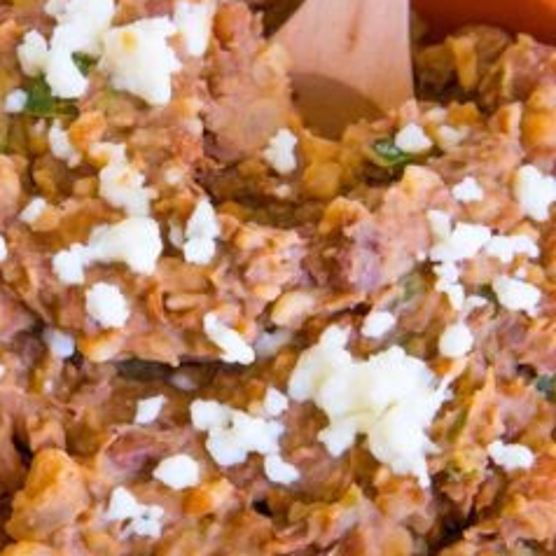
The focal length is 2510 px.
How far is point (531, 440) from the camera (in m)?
0.46
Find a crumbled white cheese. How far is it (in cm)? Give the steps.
Position in the image: (370, 400)
Edges: (302, 353), (433, 447)
Size in the image = √((433 − 302)² + (447 − 353)²) = 161 px
Actual size ≈ 2.9 cm
Depth = focal length × actual size ÷ size in the image = 2510 × 2.9 ÷ 161 = 45.2 cm
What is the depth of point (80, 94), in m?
0.48
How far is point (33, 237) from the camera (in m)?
0.47
